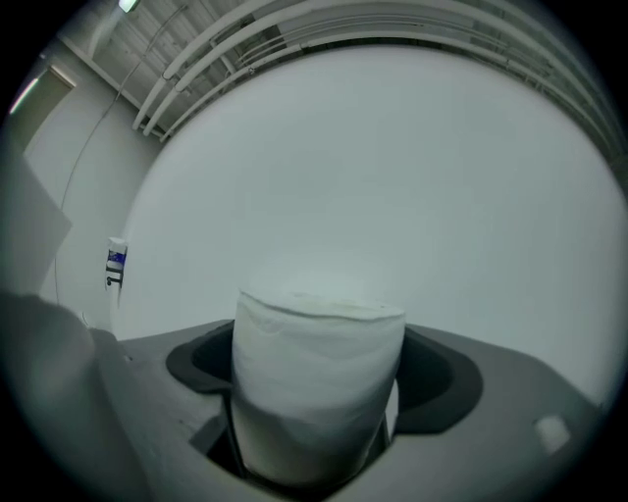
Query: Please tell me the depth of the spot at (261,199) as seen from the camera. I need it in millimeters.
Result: 190 mm
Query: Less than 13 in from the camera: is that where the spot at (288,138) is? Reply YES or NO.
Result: YES
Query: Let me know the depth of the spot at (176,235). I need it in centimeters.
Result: 23.1 cm
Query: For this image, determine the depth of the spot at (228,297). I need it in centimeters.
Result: 16.5 cm
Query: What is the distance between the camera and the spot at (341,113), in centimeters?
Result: 19.8 cm
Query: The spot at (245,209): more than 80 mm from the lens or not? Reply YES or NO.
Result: YES
